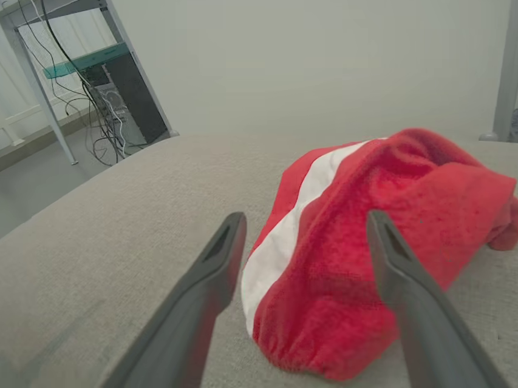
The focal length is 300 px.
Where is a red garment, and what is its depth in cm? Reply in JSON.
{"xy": [320, 322], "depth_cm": 15.0}
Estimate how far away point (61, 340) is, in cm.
24.3
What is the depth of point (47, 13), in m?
1.043
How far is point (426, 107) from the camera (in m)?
0.626
